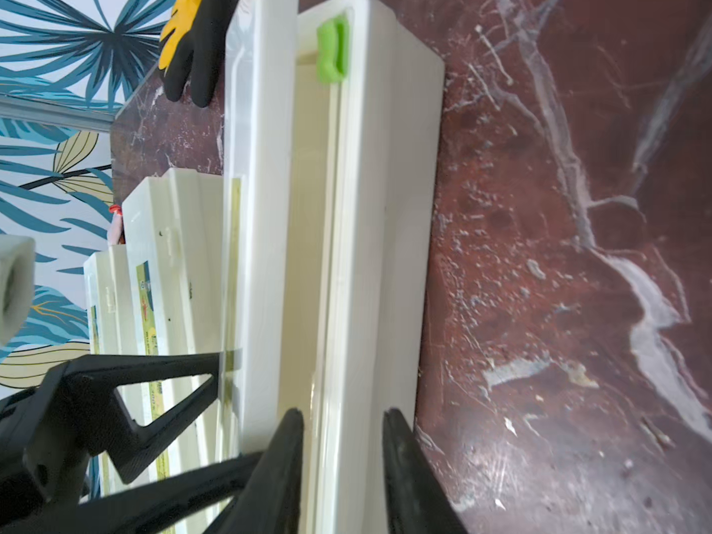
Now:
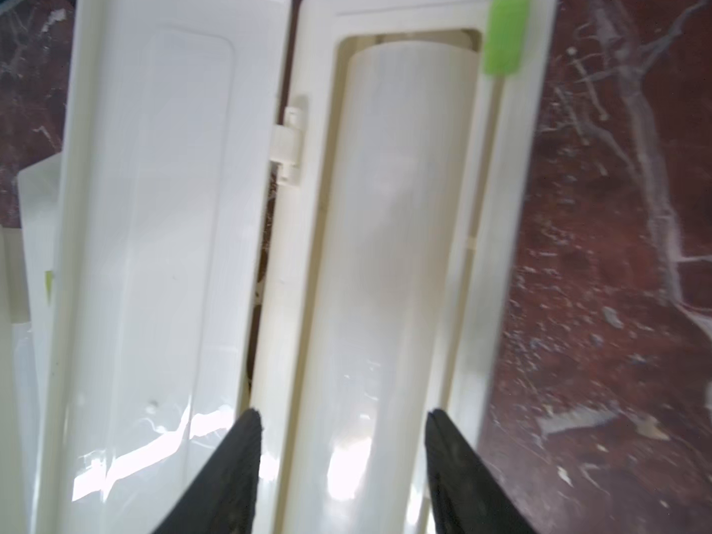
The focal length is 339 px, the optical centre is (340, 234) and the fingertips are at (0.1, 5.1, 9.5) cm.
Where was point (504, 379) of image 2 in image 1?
[453, 336]
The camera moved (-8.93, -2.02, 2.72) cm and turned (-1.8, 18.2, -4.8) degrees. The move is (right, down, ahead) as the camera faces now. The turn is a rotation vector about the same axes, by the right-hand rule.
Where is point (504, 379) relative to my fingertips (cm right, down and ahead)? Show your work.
In image 1: (453, 336)
Lens distortion: small
Corrected for the turn = (453, 336) rotated by (1.8, -18.2, 4.8) degrees = (333, 324)
Disparity in x = 333 − 504 = -171 px
Pixels from centre = 333 − 340 = -7 px
Depth = (focal length × move right − pixels from centre × move ahead) / disparity = (339 × (-8.93) − (-7) × 2.72) / (-171) = (-3027.27 − (-19.04)) / (-171) = -3008.23 / (-171) = 17.6 cm
Right of the camera ≈ 8.5 cm
Down from the camera ≈ 7.0 cm
From the fingertips = (right, down, depth) − fingertips = (8.5, 7.0, 17.6) − (0.1, 5.1, 9.5) = (8.4, 1.9, 8.1) cm
Between the fingers? no
